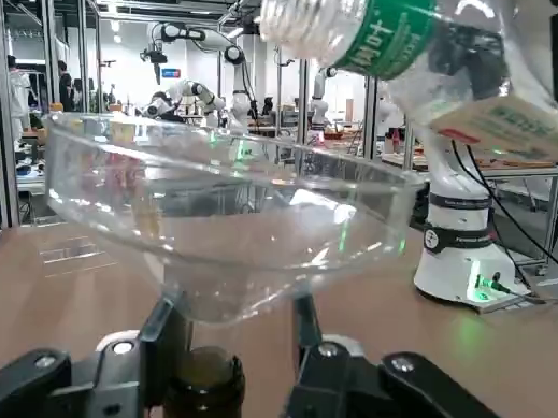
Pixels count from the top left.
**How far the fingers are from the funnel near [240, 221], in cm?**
6 centimeters

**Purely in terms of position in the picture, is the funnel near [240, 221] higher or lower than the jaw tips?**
higher

